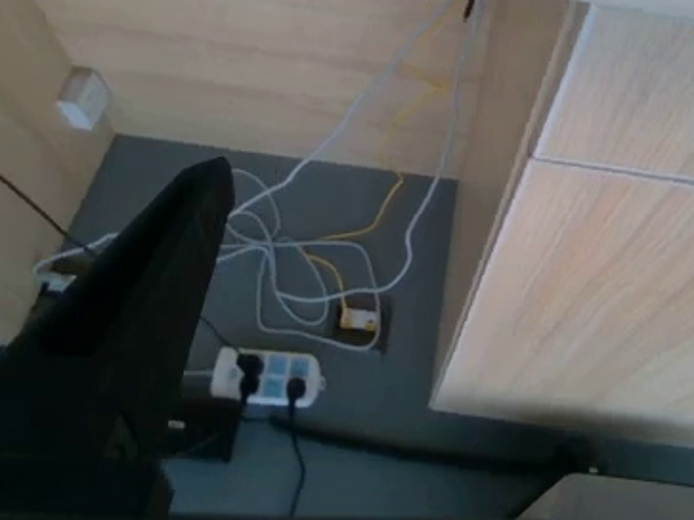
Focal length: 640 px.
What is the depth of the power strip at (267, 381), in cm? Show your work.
Physical span ~ 8.1 cm
Edges: (265, 403), (270, 350)
Span in the image = sqrt((270 - 265)**2 + (403 - 350)**2) = 53 px
Depth = focal length * physical span / span in the image = 640 * 8.1 / 53 = 97.8 cm
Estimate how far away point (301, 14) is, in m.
0.925
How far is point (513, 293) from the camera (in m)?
0.586
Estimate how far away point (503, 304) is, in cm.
61.1
